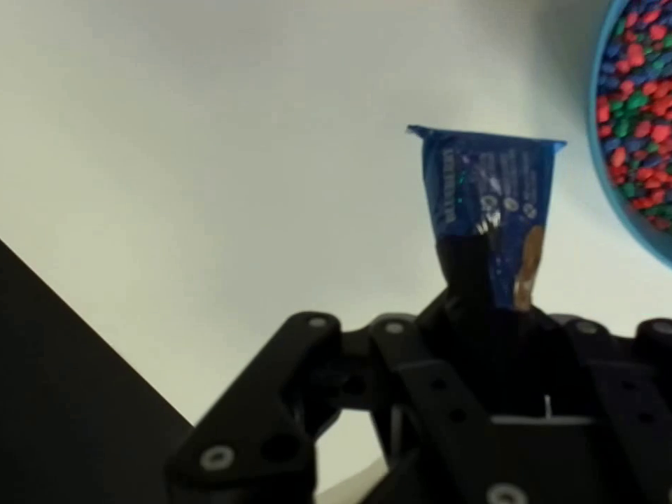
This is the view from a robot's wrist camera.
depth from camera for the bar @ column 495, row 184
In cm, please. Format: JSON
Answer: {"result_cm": 14.8}
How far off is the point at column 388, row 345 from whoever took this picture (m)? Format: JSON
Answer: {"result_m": 0.116}
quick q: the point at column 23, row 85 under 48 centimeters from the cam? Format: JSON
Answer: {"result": true}
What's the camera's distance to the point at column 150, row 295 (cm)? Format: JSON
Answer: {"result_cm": 31.6}
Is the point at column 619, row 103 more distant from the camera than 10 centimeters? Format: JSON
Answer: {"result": true}
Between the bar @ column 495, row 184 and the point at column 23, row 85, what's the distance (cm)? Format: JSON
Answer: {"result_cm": 25.9}
